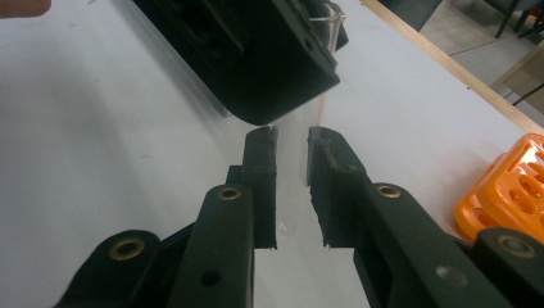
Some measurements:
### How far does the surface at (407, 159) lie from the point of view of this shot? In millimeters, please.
252 millimeters.

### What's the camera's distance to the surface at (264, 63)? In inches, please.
2.1 inches.

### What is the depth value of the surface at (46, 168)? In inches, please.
6.4 inches.

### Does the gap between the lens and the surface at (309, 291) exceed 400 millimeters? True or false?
False.

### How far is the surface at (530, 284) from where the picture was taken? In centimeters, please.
4.8 centimeters.

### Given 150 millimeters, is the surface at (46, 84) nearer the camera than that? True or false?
False.

